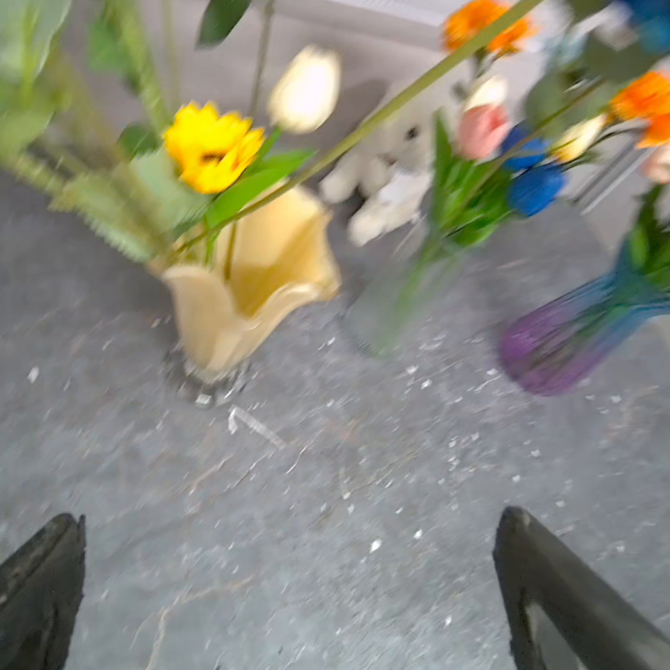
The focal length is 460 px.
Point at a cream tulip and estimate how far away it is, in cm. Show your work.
Position in the image: (306, 92)
Edge pixels: (283, 74), (333, 108)
Span in the image = sqrt((333 - 283)**2 + (108 - 74)**2) = 60 px
Real span ~ 3.4 cm
Distance from the camera = focal length * real span / span in the image = 460 * 3.4 / 60 = 26.1 cm
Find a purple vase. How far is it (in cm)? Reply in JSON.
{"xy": [560, 339], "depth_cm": 58.0}
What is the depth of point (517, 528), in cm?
8.8
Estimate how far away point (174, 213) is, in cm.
30.9
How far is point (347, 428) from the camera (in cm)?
52.2
